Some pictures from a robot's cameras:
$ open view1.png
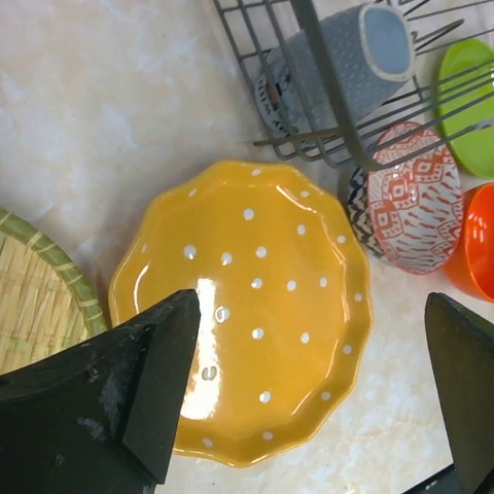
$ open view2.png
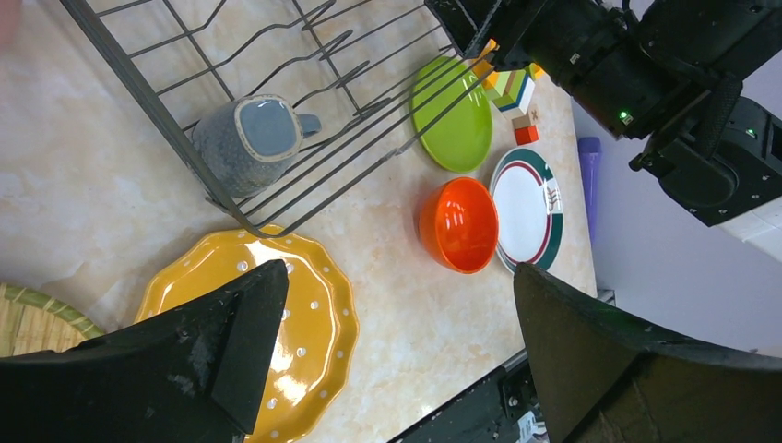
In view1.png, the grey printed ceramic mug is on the right.
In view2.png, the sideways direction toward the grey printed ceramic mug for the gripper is left.
